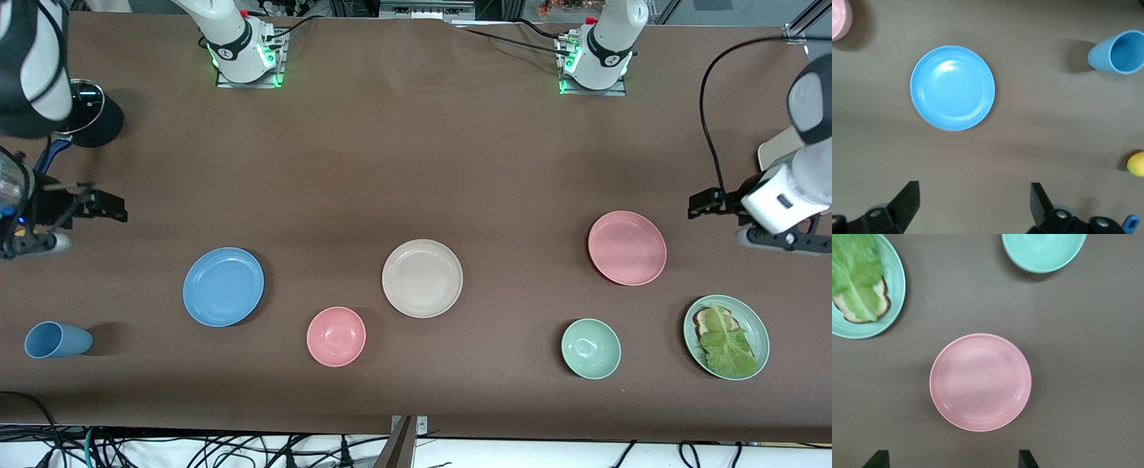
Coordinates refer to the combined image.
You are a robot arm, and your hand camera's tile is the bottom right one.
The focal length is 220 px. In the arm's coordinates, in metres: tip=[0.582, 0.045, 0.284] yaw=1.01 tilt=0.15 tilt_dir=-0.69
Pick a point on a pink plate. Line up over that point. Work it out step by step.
Pink plate: at (980, 382)
Going straight down, the gripper lands at: (965, 369)
Error right in the image ≈ 0.030 m
Error up in the image ≈ -0.027 m
Image right, in the arm's axes = (cos(yaw), sin(yaw)) = (cos(1.01), sin(1.01)) = (0.532, 0.847)
Image up, in the arm's axes = (-sin(yaw), cos(yaw)) = (-0.847, 0.532)
Move = error right × image right + error up × image up = 0.030 × (0.532, 0.847) + (-0.027) × (-0.847, 0.532) = (0.039, 0.011) m
Target = tip + move = (0.582, 0.045) + (0.039, 0.011) = (0.621, 0.056) m
Distance to move = √(0.039² + 0.011²) = 0.041 m
Already lined up (within 0.02 m)? 0.041 ≥ 0.02, so no
